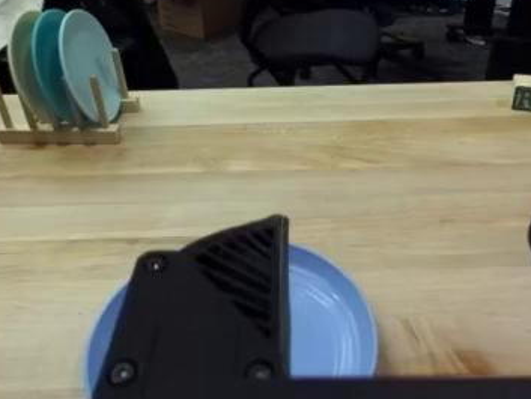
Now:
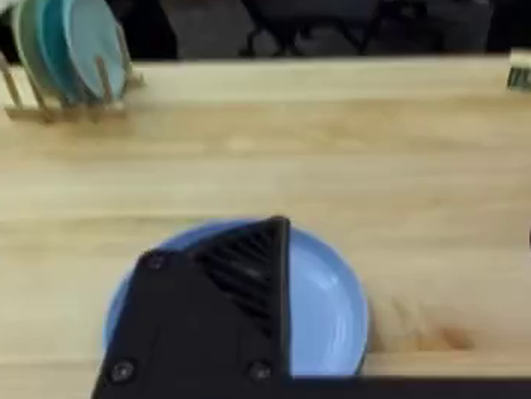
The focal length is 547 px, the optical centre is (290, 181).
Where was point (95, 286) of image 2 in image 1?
[80, 310]
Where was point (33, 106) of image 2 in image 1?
[25, 128]
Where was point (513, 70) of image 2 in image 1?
[518, 89]
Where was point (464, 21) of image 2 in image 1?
[461, 61]
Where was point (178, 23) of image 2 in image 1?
[179, 65]
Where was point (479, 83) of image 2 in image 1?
[483, 104]
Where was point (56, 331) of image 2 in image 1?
[35, 358]
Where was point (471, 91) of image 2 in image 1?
[475, 112]
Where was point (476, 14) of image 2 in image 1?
[472, 54]
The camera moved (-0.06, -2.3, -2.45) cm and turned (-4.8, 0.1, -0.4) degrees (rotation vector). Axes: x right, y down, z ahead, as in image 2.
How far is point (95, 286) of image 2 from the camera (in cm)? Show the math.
Match in image 1: (80, 310)
Lens distortion: small
With the camera's turn undone = (80, 310) rotated by (4.8, -0.1, 0.4) degrees = (82, 261)
Disparity in y = 261 − 286 = -25 px
Pixels from centre = 261 − 181 = 80 px
Depth = (focal length × move down − pixels from centre × move ahead) / disparity = (547 × (-2.3) − 80 × (-2.45)) / (-25) = (-1258.1 − (-196)) / (-25) = -1062.1 / (-25) = 42.5 cm
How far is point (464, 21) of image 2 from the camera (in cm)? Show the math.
Match in image 1: (461, 61)
Lens distortion: small
With the camera's turn undone = (461, 61) rotated by (4.8, -0.1, 0.4) degrees = (465, 13)
Disparity in y = 13 − 21 = -8 px, too small to triangulate
Depth ≈ 258.9 cm
